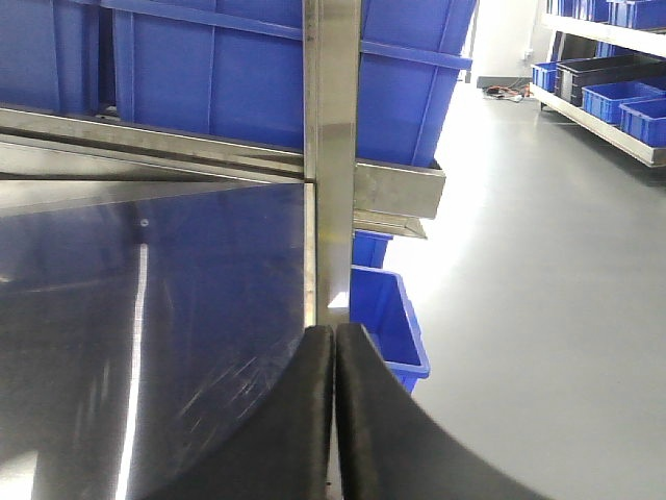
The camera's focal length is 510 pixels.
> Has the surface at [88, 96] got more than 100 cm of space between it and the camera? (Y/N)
N
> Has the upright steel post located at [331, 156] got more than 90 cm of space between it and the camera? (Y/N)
N
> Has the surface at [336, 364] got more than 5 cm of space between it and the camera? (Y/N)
Y
